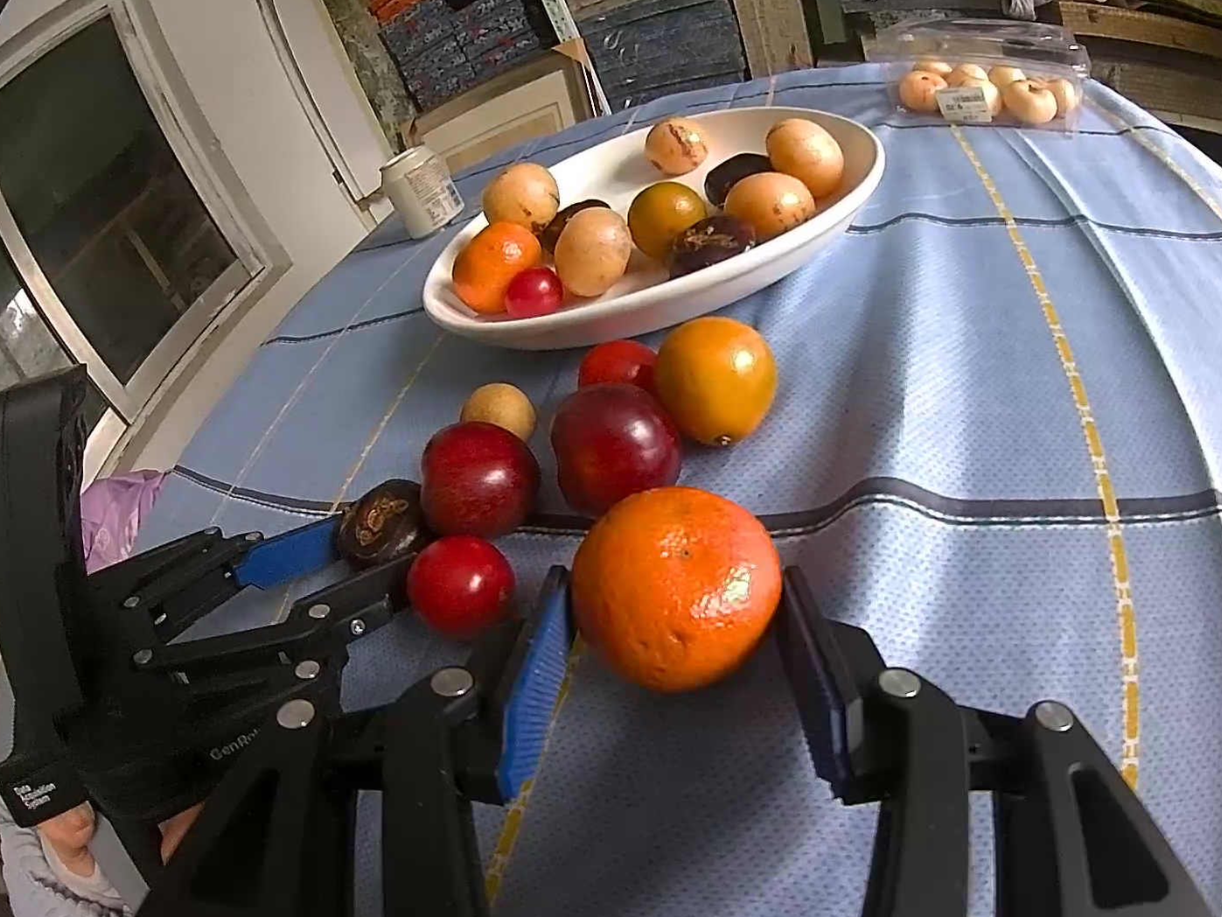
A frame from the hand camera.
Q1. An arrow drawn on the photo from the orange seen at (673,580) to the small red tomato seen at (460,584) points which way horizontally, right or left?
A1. left

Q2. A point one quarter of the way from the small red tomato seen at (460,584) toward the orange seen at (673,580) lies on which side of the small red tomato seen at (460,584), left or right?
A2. right

